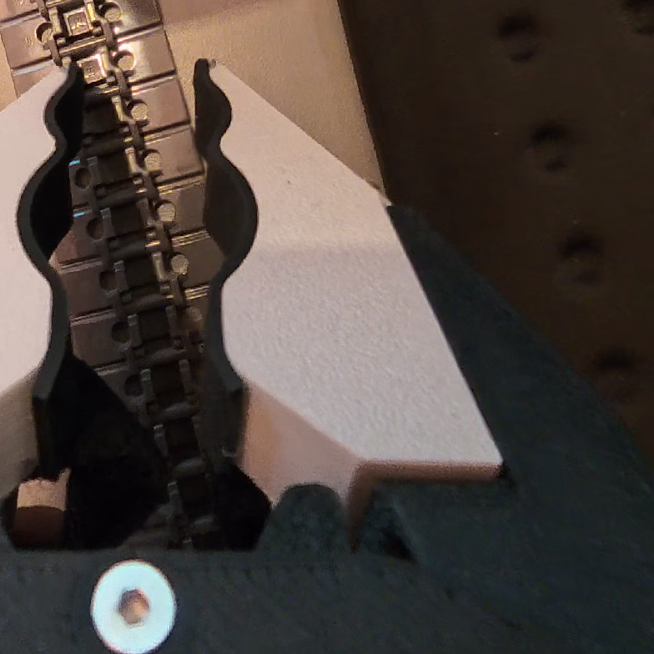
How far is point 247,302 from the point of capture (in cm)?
8.2

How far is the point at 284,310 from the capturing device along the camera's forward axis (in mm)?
82

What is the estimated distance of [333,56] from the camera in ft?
0.496

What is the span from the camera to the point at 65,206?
0.101 m

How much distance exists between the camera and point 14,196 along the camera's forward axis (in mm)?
86

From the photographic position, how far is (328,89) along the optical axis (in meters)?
0.152
